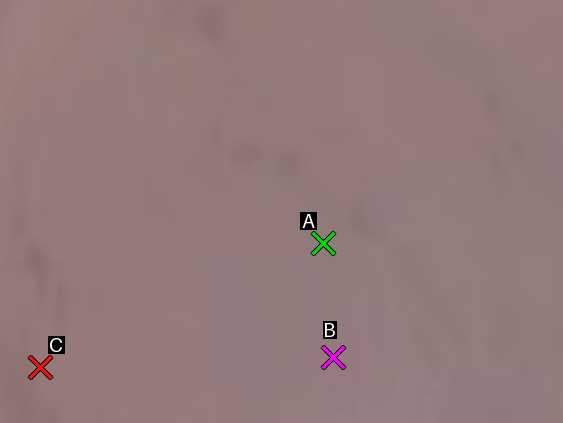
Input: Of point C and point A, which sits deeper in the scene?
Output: point C
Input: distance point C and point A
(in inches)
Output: 2.3
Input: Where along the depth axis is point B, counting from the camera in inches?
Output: 6.3
